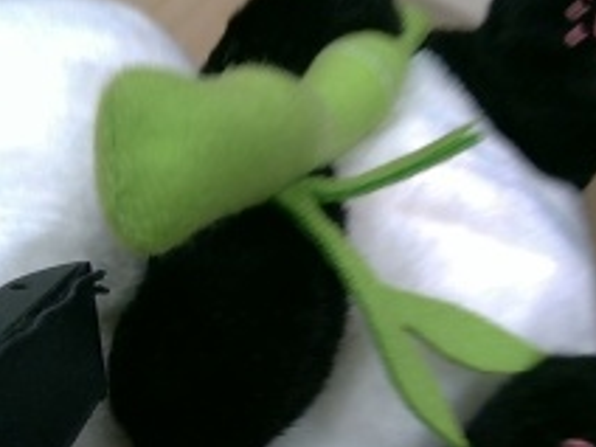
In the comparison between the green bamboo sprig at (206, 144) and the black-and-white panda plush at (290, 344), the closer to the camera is the green bamboo sprig.
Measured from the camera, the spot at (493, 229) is 4.6 in away.
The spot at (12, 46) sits 4.3 in from the camera.
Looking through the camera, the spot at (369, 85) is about 5.0 in away.
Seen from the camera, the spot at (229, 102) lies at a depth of 3.0 in.
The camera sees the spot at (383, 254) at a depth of 4.4 in.
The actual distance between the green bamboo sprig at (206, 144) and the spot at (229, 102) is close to 0.3 in.
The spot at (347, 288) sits 3.9 in from the camera.
